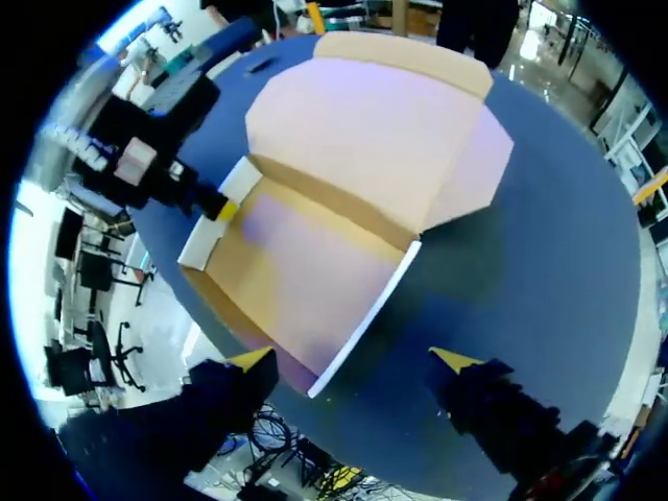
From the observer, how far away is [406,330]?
17.9 cm

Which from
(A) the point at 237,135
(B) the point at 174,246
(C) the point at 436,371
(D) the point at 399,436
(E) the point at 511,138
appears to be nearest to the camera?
(C) the point at 436,371

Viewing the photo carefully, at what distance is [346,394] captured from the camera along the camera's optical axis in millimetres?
174

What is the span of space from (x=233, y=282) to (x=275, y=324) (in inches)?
2.69

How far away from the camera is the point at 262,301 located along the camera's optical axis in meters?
0.202

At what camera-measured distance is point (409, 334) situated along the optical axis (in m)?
0.177

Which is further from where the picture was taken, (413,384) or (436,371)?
(413,384)

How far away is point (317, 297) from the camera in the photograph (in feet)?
0.638

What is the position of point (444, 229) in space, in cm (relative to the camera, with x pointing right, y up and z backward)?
(9.0, 3.7, -19.2)

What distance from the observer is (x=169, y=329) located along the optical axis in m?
1.088

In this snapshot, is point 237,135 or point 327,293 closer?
point 327,293

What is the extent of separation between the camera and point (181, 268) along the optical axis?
192 mm

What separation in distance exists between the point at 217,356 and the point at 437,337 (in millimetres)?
1219

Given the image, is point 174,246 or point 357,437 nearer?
point 357,437

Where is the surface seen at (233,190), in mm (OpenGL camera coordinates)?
(-134, 89, -217)

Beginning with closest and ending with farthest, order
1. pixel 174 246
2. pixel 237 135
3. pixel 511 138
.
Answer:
pixel 511 138 < pixel 174 246 < pixel 237 135

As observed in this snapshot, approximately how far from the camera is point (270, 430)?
0.738 m

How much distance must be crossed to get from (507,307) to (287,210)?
0.243 metres

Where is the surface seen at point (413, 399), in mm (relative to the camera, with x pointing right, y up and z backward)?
(58, -117, -164)

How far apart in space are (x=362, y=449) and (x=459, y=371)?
6.02 inches

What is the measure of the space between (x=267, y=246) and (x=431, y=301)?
0.167m

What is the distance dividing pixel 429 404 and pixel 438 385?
0.085 m

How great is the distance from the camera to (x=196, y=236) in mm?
198
